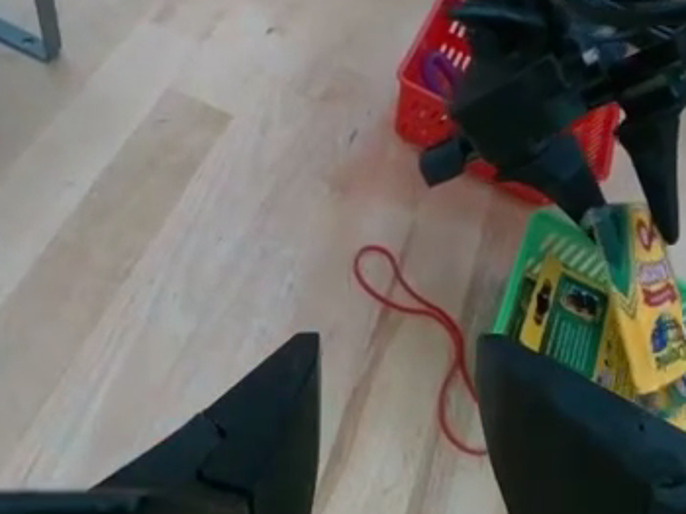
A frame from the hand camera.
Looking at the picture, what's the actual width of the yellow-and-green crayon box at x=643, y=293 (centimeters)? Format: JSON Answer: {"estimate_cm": 3.5}
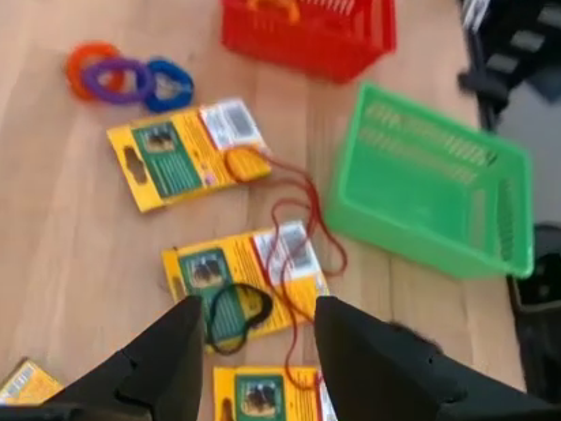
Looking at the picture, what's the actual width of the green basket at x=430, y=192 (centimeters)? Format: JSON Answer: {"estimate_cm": 15.1}
